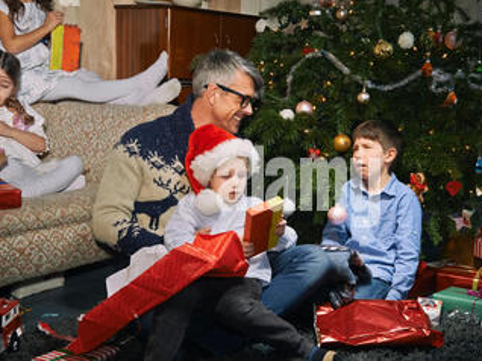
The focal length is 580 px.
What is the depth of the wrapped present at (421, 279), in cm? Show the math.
Edges: (424, 260), (411, 298)
Real size ≈ 19.4 cm
Size in pixels = √((424 - 411)² + (298 - 260)²) = 40 px
Depth = focal length · real size / size in pixels = 580 · 19.4 / 40 = 281.3 cm
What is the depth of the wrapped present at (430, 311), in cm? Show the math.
Edges: (420, 297), (437, 326)
Real size ≈ 13.9 cm
Size in pixels = √((437 - 420)² + (326 - 297)²) = 34 px
Depth = focal length · real size / size in pixels = 580 · 13.9 / 34 = 237.1 cm
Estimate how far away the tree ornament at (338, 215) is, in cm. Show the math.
Edges: (327, 214), (347, 214)
Real size ≈ 8.7 cm
Size in pixels = 347 - 327 = 20 px
Depth = focal length · real size / size in pixels = 580 · 8.7 / 20 = 252.3 cm
